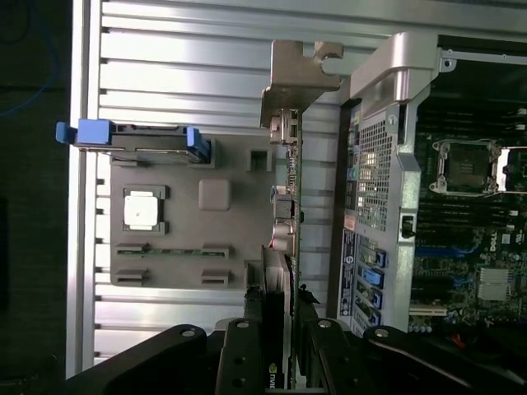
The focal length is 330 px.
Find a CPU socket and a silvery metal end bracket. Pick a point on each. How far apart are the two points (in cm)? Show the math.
CPU socket: at (467, 166), depth ≈ 43.7 cm
Silvery metal end bracket: at (299, 78), depth ≈ 11.1 cm
Gap across the image ≈ 26.5 cm
Depth gap = 43.7 - 11.1 = 32.6 cm
Straight-line distance = sqrt(gap across the image^2 + depth gap^2) = sqrt(26.5^2 + 32.6^2) = 42.0 cm
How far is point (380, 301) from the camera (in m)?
0.31
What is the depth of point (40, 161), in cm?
123.4
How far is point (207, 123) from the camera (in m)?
0.44
